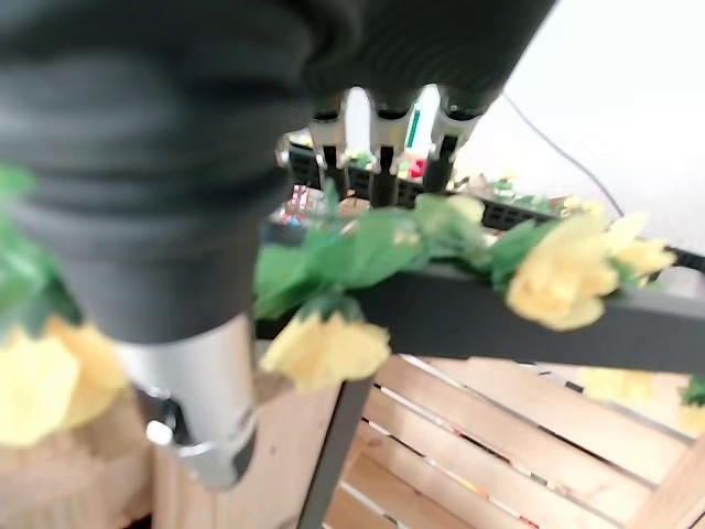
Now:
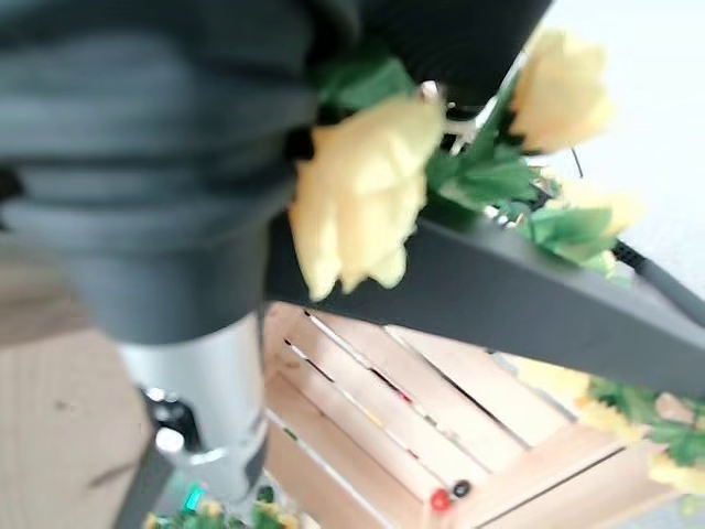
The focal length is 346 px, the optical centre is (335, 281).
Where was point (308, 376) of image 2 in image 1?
[393, 452]
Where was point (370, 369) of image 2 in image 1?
[457, 434]
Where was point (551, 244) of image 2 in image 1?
hidden
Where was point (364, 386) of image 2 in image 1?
[455, 454]
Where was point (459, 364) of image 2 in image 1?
[551, 409]
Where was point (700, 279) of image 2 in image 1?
out of view
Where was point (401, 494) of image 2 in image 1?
out of view
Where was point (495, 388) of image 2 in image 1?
[596, 427]
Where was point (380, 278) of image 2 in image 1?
moved
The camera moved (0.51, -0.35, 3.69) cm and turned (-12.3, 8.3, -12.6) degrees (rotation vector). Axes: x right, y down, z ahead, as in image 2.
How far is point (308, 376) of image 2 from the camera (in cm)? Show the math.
Same point in image 1: (393, 452)
Lens distortion: small
Without the rotation = (393, 452) rotated by (12.3, -8.3, 12.6) degrees = (312, 369)
Shift in y = 369 − 376 = -7 px, too small to triangulate
Estimated depth ≈ 59.9 cm
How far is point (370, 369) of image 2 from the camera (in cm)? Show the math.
Same point in image 1: (457, 434)
Lens distortion: small
Without the rotation = (457, 434) rotated by (12.3, -8.3, 12.6) degrees = (372, 364)
Shift in y = 364 − 369 = -5 px, too small to triangulate
Estimated depth ≈ 53.9 cm
